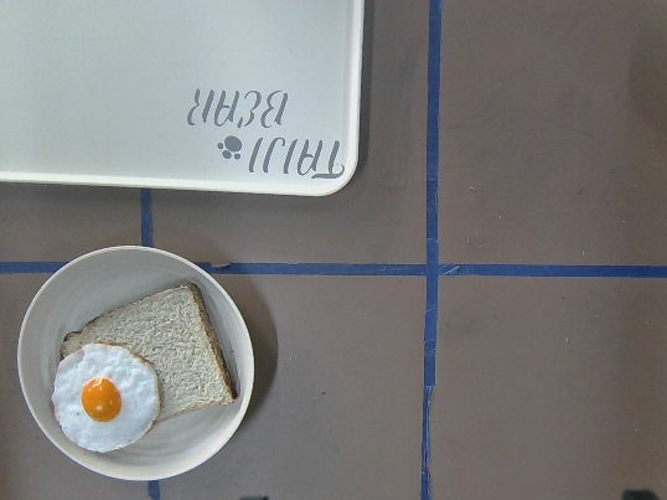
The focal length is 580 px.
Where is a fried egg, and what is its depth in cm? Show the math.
Position in the image: (106, 396)
Endpoints: (52, 398), (159, 398)
Size in the image = 159 - 52 = 107 px
Actual size ≈ 9.3 cm
Distance from the camera = focal length * actual size / size in the image = 580 * 9.3 / 107 = 50.4 cm
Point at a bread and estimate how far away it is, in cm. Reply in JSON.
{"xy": [166, 328], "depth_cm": 48.5}
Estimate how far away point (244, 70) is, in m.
0.480
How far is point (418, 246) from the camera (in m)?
0.494
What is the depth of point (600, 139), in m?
0.482
